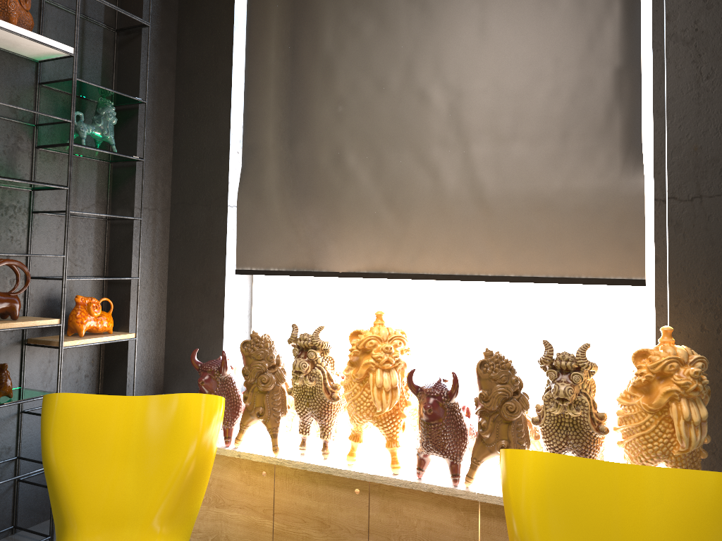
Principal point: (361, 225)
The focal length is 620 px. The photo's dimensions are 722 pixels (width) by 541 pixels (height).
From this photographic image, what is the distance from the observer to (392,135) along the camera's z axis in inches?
129

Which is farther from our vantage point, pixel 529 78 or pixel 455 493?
pixel 529 78

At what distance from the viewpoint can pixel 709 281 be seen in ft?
7.96

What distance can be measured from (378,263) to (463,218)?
0.51m

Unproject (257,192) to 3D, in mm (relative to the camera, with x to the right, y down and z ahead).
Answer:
(-601, -189, 3601)

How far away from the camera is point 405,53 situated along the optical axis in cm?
328

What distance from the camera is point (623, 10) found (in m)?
2.84

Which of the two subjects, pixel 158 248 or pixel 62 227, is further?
pixel 158 248

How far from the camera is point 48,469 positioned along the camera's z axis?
2.15 m

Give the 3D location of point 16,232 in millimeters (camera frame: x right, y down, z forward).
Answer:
(-1729, 38, 3130)

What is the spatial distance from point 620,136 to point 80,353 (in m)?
3.02

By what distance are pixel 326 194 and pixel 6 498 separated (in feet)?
7.19

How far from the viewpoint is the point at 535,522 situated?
157 centimetres

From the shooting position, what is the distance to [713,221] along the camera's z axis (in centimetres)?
244

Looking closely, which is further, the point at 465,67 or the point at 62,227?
the point at 62,227

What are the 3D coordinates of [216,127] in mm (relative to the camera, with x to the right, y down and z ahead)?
(-870, -589, 3762)

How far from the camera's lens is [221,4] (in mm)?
3811

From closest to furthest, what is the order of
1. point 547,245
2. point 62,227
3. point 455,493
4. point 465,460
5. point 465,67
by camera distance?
point 455,493, point 465,460, point 547,245, point 465,67, point 62,227

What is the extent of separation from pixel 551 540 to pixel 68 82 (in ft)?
9.87

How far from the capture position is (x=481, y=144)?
3074 mm

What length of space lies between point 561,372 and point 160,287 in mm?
2487

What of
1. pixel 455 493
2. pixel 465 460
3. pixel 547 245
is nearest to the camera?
pixel 455 493

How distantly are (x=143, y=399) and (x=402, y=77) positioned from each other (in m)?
2.00
